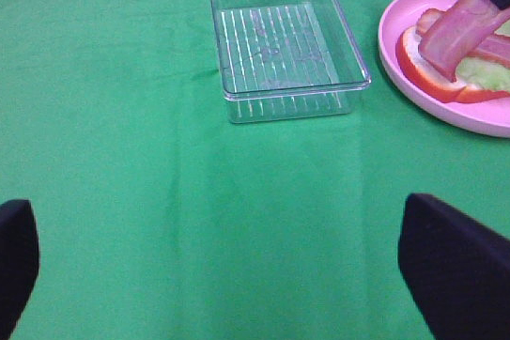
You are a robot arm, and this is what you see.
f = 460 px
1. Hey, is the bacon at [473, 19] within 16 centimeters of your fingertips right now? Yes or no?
no
